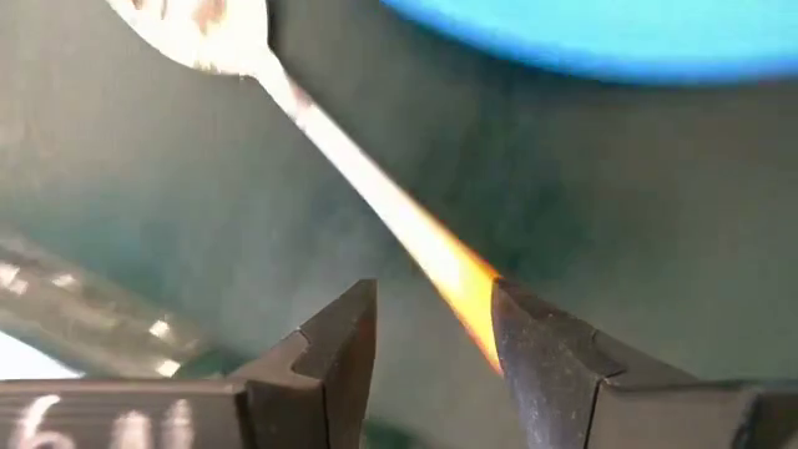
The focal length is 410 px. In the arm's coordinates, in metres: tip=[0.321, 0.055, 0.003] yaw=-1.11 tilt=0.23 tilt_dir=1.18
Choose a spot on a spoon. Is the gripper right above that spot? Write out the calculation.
Spoon: pixel (362, 181)
Where the gripper would land: (441, 291)
Gap right in the image ≈ -0.022 m
Gap up in the image ≈ 0.031 m
Image right, in the arm's axes = (cos(yaw), sin(yaw)) = (cos(-1.11), sin(-1.11)) = (0.445, -0.896)
Image up, in the arm's axes = (-sin(yaw), cos(yaw)) = (0.896, 0.445)
Move = gap right × image right + gap up × image up = -0.022 × (0.445, -0.896) + 0.031 × (0.896, 0.445) = (0.018, 0.034) m
Target = tip + move = (0.321, 0.055) + (0.018, 0.034) = (0.339, 0.089) m
Distance to move = √(0.018² + 0.034²) = 0.038 m
Lined up (within 0.02 m)? 0.038 ≥ 0.02, so no
